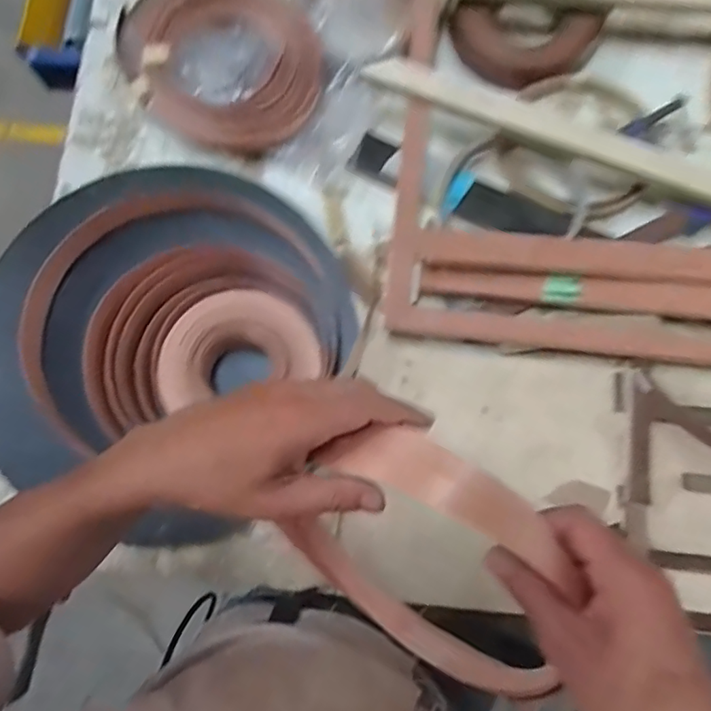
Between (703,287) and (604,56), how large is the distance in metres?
0.373

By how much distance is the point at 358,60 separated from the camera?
760mm

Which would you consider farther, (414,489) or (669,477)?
(669,477)

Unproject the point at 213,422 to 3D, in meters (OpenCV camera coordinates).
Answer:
(-0.081, 0.039, 0.297)

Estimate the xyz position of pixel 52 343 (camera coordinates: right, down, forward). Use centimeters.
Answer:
(-39.0, -1.3, 67.7)

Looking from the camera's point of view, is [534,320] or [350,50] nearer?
[534,320]

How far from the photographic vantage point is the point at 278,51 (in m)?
0.731

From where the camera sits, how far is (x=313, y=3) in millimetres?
778

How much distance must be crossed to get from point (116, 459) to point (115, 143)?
0.620 meters

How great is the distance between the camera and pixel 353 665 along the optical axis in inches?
14.73

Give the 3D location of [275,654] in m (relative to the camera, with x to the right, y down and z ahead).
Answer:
(-0.054, 0.200, 0.340)

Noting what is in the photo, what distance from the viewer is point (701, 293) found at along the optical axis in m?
0.647

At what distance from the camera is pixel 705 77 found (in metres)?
0.780

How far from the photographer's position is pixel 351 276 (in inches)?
27.56

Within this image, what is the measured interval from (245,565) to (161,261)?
15.05 inches

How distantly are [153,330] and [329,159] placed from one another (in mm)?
329

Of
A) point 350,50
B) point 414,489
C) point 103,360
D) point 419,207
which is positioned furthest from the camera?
point 350,50

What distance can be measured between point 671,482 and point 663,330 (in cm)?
18.1

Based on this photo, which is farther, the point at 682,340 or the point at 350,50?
the point at 350,50

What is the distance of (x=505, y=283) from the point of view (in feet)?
2.188

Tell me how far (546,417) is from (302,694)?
45.2cm

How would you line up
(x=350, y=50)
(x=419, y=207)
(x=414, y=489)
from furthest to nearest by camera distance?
(x=350, y=50)
(x=419, y=207)
(x=414, y=489)

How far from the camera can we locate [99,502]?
0.309 meters
